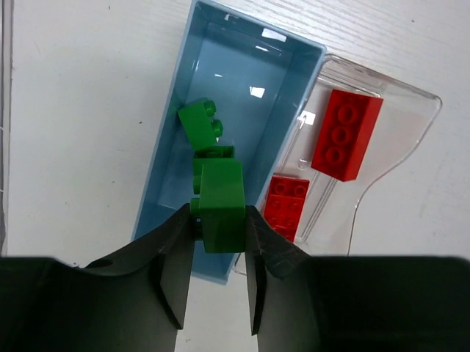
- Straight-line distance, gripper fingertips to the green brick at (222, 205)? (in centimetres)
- 2.6 cm
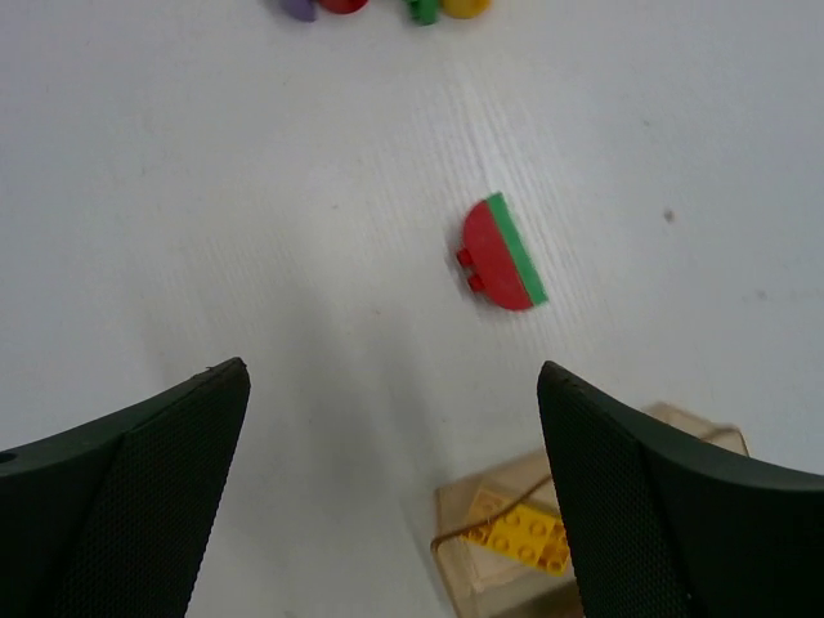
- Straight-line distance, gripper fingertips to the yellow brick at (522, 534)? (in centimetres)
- 18.8 cm
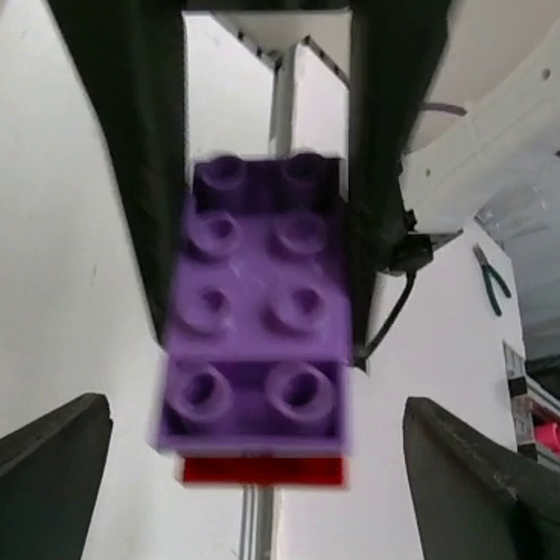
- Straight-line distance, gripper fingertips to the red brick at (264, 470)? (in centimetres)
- 4.0 cm
